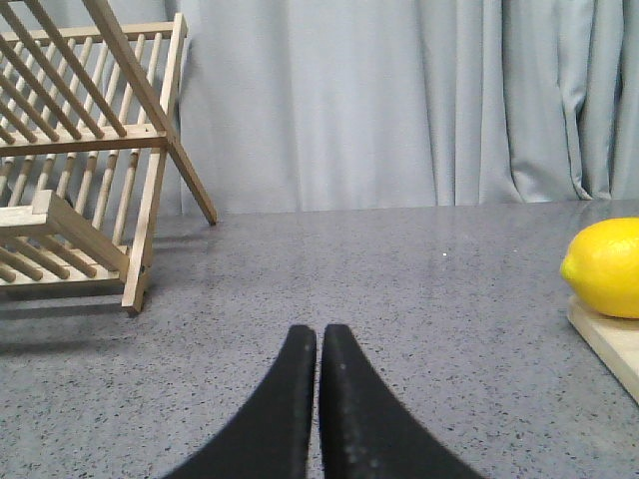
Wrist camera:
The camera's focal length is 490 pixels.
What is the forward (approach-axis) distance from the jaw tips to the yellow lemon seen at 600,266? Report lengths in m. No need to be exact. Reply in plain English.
In the pointing direction, the distance still to close between the jaws and the yellow lemon seen at 600,266 is 0.17 metres.
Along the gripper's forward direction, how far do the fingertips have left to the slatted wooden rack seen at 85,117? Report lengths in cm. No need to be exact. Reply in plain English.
The forward distance from the fingertips along the tool axis to the slatted wooden rack seen at 85,117 is 37 centimetres.
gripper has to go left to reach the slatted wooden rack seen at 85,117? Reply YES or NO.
YES
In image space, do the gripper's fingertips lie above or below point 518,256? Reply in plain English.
In the 2D image, the gripper's fingertips are below point 518,256.
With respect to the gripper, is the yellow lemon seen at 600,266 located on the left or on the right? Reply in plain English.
For alignment with the yellow lemon seen at 600,266, the direction of travel is right.
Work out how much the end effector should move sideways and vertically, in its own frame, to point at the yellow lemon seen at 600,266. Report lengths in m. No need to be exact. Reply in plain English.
The in-plane displacement from the gripper axis to the yellow lemon seen at 600,266 amounts to 0.17 metres to the right and 0.06 metres down.
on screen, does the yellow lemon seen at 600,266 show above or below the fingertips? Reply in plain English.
In the photo, the yellow lemon seen at 600,266 is above the fingertips.
